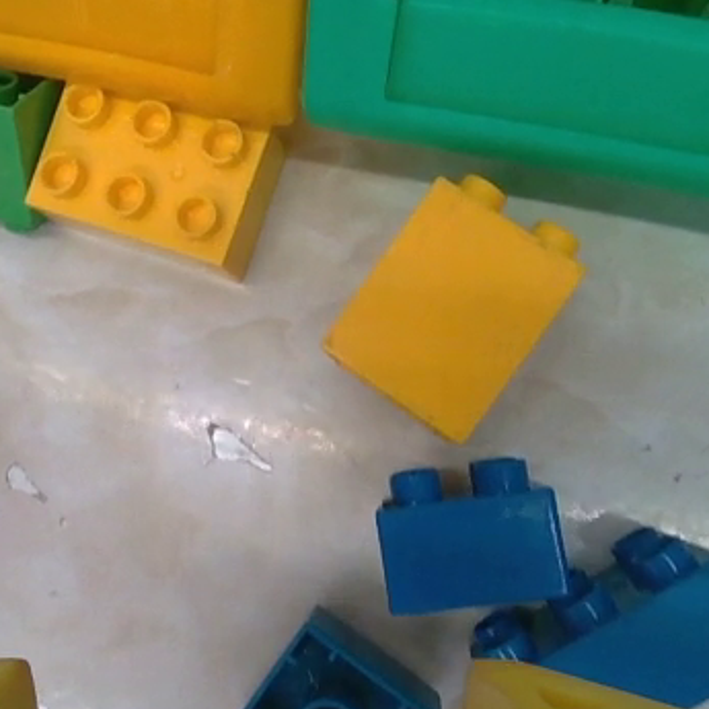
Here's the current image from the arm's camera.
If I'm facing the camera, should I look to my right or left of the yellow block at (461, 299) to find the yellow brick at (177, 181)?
right

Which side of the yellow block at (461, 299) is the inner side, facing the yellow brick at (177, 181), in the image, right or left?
left

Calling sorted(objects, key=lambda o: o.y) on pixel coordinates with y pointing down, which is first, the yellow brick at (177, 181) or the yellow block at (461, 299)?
the yellow brick

